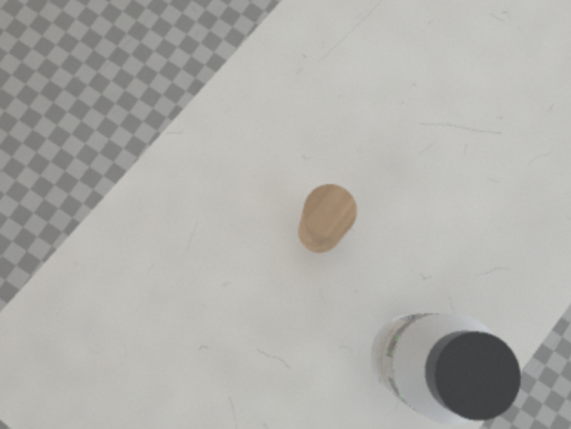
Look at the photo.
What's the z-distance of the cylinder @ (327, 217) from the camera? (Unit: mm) about 230 mm
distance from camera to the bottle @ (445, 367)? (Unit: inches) about 7.3 in
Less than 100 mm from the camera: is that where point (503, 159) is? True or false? false
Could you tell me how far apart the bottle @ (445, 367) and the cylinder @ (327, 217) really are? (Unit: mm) about 77 mm
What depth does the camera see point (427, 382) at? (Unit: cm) about 19.5 cm
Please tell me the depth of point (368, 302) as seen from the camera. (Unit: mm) about 280 mm
